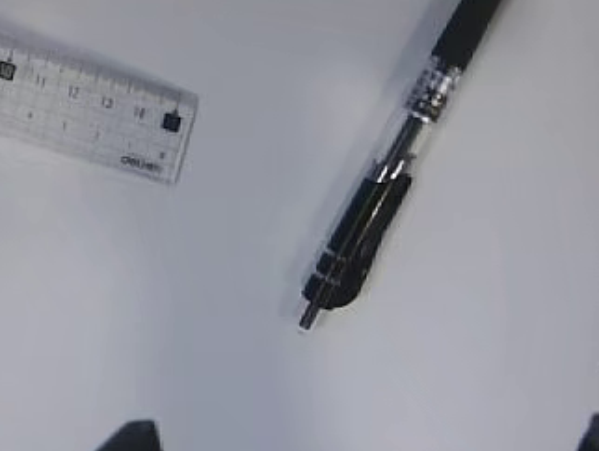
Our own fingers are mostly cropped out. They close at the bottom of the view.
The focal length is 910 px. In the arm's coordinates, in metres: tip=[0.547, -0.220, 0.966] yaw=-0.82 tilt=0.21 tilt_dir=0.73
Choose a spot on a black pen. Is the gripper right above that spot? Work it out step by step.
Black pen: pixel (345, 263)
Going straight down, the gripper lands at: (353, 217)
Gap right in the picture ≈ -0.002 m
Gap up in the picture ≈ -0.014 m
Picture right, in the arm's axes = (cos(yaw), sin(yaw)) = (cos(-0.82), sin(-0.82)) = (0.682, -0.731)
Picture up, in the arm's axes = (-sin(yaw), cos(yaw)) = (0.731, 0.682)
Move = gap right × picture right + gap up × picture up = -0.002 × (0.682, -0.731) + (-0.014) × (0.731, 0.682) = (-0.012, -0.008) m
Target = tip + move = (0.547, -0.220) + (-0.012, -0.008) = (0.535, -0.228) m
Length of the move = √((-0.012)² + (-0.008)²) = 0.014 m
Lined up (within 0.02 m)? 0.014 < 0.02, so yes
